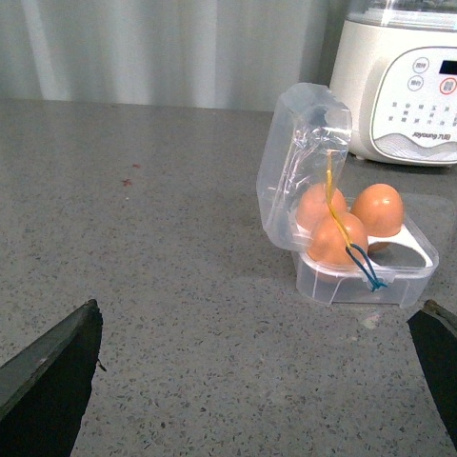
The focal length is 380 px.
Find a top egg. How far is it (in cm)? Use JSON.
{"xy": [378, 207], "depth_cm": 29.6}
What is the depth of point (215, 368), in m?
0.224
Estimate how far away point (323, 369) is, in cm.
22.8
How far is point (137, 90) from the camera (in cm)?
73.0
